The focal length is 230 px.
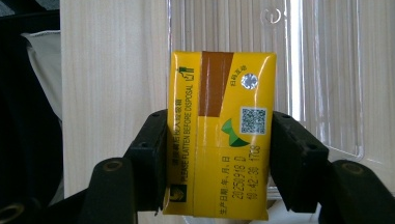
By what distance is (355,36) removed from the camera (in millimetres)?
194

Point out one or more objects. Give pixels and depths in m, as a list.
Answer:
- carton (220, 134): 0.069 m
- tray (328, 63): 0.194 m

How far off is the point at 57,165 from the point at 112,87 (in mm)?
170

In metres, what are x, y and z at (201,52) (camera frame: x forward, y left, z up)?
(0.070, -0.001, 0.019)

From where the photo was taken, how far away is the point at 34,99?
27.9 centimetres

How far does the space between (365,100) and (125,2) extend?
226 mm

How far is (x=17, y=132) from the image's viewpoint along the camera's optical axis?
0.260m

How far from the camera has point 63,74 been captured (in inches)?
7.90

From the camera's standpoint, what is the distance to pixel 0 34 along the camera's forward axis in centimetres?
31.0

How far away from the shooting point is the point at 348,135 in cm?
19.3

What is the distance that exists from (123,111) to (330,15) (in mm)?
199

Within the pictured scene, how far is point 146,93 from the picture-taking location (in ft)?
0.650

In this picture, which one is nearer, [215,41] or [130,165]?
[130,165]

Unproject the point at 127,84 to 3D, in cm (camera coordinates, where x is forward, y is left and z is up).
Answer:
(19.9, 6.2, 2.4)

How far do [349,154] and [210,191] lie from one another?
0.577 feet

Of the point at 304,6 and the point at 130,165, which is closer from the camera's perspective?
the point at 130,165

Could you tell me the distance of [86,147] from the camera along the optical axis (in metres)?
0.200

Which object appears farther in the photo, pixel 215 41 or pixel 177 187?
pixel 215 41
